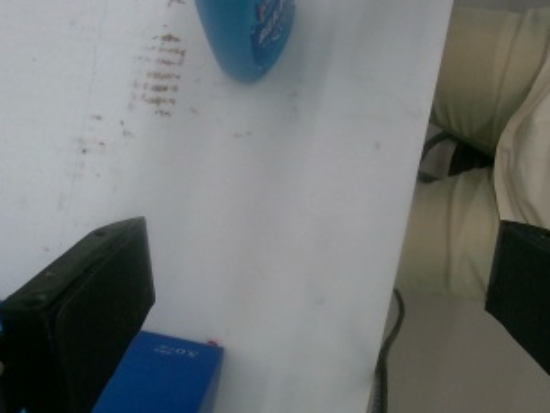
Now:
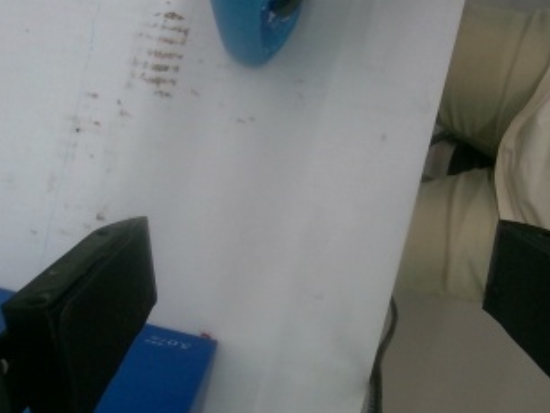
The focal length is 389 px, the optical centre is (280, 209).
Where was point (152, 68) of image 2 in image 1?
[152, 89]
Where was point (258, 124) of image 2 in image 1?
[254, 137]
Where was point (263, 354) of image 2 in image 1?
[268, 360]
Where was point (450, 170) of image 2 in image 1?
[451, 170]
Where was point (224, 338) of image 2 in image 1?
[230, 345]
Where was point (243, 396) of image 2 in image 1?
[251, 400]
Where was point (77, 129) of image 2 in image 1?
[84, 150]
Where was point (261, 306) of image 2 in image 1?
[265, 313]
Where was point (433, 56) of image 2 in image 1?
[422, 64]
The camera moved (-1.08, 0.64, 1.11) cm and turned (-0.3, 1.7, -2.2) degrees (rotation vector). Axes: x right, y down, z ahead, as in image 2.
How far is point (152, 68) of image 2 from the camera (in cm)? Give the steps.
Same point in image 1: (152, 89)
Lens distortion: small
With the camera's turn undone = (152, 89) rotated by (0.3, -1.7, 2.2) degrees = (144, 80)
Shift in y = 80 − 68 = 12 px
Pixels from centre = 80 − 209 = -129 px
Depth = (focal length × move down − pixels from centre × move ahead) / shift = (389 × 0.64 − (-129) × 1.11) / 12 = (248.96 − (-143.19)) / 12 = 392.15 / 12 = 32.7 cm
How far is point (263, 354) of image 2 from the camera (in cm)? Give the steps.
Same point in image 1: (268, 360)
Lens distortion: small
With the camera's turn undone = (268, 360) rotated by (0.3, -1.7, 2.2) degrees = (251, 357)
Shift in x = 251 − 263 = -12 px
Pixels from centre = 251 − 280 = -29 px
Depth = (focal length × move right − pixels from centre × move ahead) / shift = (389 × (-1.08) − (-29) × 1.11) / (-12) = (-420.12 − (-32.19)) / (-12) = -387.93 / (-12) = 32.3 cm
